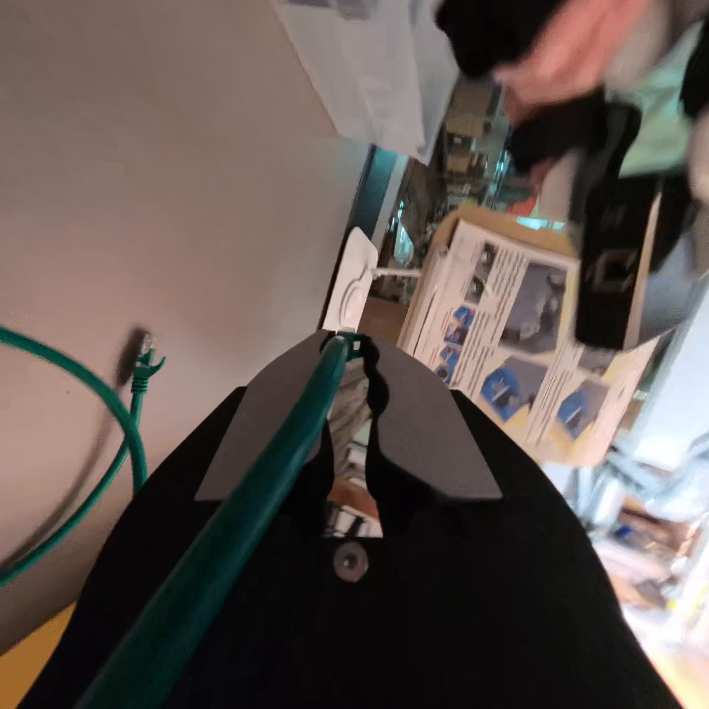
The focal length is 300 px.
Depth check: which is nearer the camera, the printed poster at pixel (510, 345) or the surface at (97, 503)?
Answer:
The surface at (97, 503).
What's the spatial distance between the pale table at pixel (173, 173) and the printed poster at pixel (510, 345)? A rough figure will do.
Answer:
416 millimeters.
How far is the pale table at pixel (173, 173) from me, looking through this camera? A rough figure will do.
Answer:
181 millimeters.
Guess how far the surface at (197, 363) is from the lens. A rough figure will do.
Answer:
248 millimeters.
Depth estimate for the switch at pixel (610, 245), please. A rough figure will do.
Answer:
143 millimeters.
